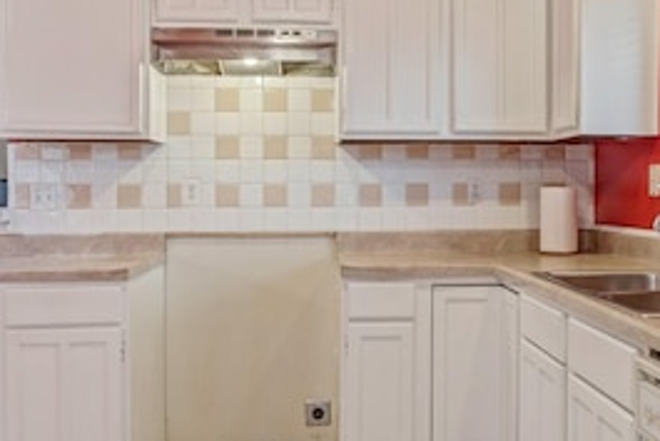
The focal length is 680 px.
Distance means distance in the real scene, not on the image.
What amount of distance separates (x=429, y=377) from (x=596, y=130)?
3.59ft

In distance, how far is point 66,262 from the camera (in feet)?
8.76

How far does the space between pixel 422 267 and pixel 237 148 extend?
106cm

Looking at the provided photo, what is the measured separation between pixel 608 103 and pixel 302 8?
1.24 m

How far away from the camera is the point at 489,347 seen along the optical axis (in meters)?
2.46

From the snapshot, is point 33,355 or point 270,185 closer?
point 33,355

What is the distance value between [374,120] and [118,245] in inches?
48.3

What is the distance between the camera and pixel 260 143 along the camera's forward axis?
119 inches

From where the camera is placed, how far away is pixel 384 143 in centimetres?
291

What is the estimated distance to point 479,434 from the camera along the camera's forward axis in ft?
8.22

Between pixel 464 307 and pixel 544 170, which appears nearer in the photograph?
pixel 464 307

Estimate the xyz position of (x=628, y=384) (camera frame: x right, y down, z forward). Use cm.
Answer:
(64, 35, 143)

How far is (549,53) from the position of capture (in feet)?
8.86

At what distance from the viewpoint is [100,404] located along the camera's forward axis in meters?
2.49

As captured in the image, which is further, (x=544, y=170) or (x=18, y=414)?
(x=544, y=170)

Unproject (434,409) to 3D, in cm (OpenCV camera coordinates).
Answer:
(39, 69, 251)

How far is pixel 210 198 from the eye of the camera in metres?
3.04

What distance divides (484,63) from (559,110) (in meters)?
0.36

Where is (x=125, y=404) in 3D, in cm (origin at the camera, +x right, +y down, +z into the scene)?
(-72, 65, 250)

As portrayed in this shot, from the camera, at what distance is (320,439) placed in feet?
10.1

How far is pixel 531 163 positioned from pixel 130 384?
1.89 m
